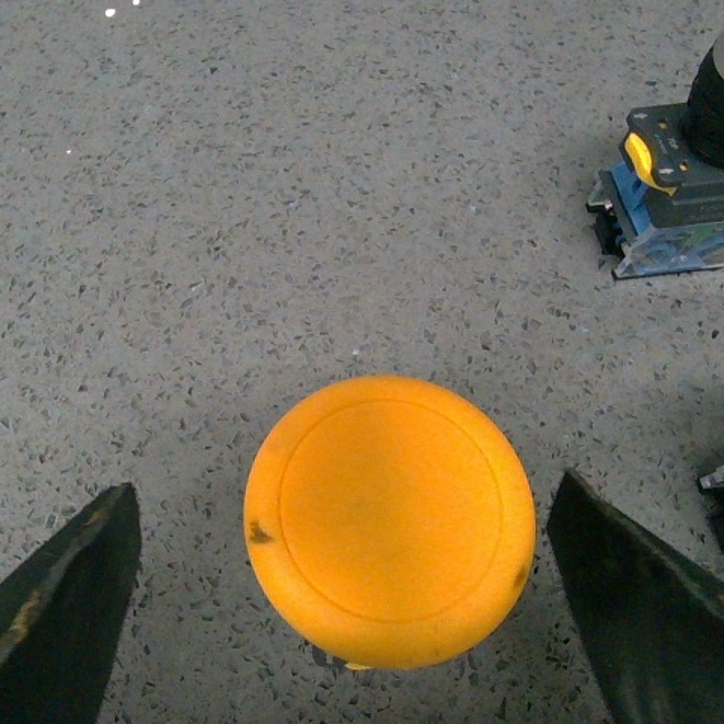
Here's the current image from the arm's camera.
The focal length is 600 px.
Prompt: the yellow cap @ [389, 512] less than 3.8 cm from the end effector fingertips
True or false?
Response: true

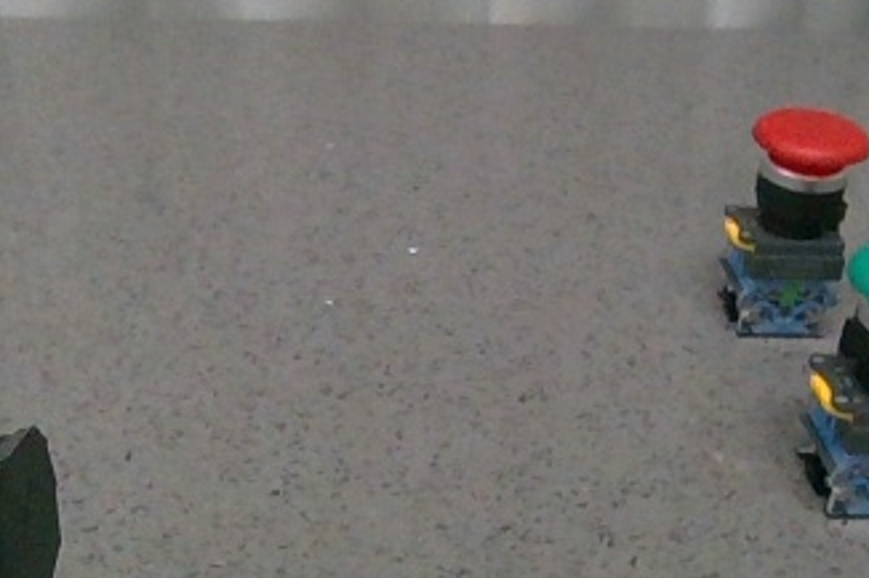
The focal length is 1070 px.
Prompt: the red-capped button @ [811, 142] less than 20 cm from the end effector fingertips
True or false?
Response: false

